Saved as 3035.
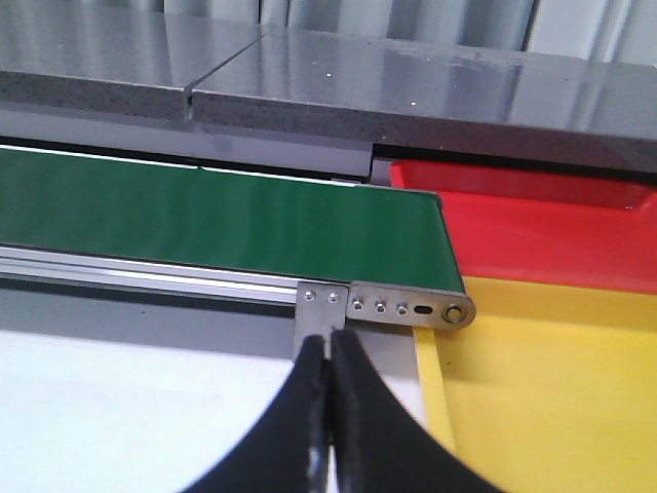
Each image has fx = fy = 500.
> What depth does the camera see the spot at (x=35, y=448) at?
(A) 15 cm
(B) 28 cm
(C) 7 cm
(B)
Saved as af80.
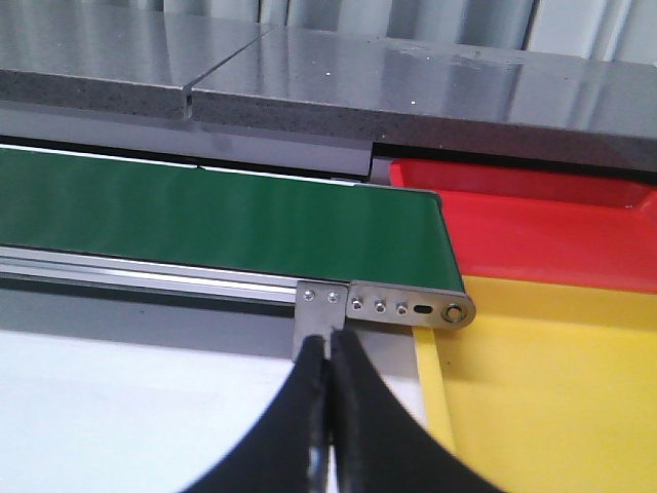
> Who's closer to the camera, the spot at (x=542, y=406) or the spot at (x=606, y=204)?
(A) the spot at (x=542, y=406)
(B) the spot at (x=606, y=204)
(A)
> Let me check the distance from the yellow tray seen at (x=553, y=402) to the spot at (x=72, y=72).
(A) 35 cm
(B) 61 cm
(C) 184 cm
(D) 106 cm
(B)
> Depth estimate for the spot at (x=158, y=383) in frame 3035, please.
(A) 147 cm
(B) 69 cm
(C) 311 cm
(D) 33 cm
(D)
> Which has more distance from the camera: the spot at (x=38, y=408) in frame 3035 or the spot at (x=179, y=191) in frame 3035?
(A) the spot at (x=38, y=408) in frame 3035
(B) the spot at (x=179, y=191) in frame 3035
(B)
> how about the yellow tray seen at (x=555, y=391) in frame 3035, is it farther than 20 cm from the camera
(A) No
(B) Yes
(B)
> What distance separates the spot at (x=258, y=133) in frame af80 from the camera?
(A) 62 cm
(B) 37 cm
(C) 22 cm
(A)
